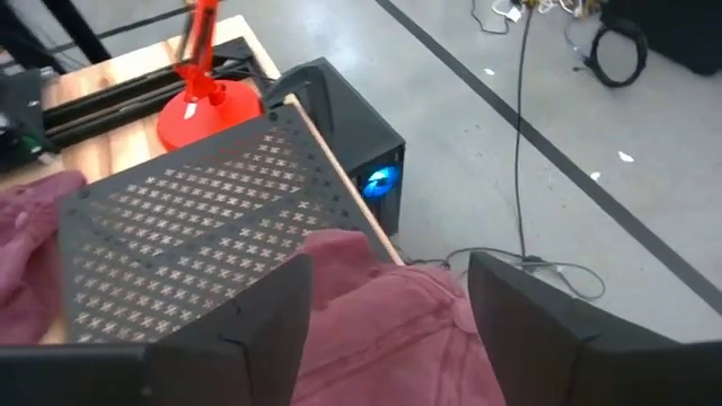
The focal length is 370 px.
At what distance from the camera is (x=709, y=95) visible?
1.587 m

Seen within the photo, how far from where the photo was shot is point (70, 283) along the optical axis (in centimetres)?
26.2

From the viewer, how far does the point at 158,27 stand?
2.273 metres

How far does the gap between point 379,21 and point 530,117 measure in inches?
41.30

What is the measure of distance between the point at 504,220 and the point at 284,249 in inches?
48.09

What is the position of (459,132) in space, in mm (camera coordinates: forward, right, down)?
(1583, 440, -318)

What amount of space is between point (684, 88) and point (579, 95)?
457 mm

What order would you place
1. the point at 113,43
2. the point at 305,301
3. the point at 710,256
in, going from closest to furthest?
1. the point at 305,301
2. the point at 710,256
3. the point at 113,43

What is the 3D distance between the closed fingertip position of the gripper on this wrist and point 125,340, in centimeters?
21.9

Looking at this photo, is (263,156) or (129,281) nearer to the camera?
(129,281)

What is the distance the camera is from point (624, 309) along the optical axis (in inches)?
44.82

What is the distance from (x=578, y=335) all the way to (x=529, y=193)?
146.3 centimetres

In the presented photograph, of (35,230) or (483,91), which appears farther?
(483,91)

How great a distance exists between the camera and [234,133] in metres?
0.328

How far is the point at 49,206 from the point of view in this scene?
37.9 cm

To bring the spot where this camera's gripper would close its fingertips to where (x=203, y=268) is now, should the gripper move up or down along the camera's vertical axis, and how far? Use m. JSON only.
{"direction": "down", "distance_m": 0.026}

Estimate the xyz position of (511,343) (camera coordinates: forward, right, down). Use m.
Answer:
(0.082, 0.035, 0.031)

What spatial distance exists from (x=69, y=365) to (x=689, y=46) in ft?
7.547

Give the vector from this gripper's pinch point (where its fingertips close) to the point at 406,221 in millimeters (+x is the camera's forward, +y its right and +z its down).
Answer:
(1255, 170, 40)

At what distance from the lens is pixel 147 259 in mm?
267

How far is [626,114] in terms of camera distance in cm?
156.7

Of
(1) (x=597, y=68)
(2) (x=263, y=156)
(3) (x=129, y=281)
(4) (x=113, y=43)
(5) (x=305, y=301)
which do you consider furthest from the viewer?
(4) (x=113, y=43)

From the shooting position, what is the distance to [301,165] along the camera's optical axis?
0.304m

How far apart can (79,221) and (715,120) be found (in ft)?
7.015

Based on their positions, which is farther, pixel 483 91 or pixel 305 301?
pixel 483 91

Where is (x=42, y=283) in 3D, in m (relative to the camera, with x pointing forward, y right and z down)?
(0.373, -0.325, 0.080)

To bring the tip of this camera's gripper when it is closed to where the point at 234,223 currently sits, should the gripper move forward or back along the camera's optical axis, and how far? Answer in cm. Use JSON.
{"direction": "forward", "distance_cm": 16.9}
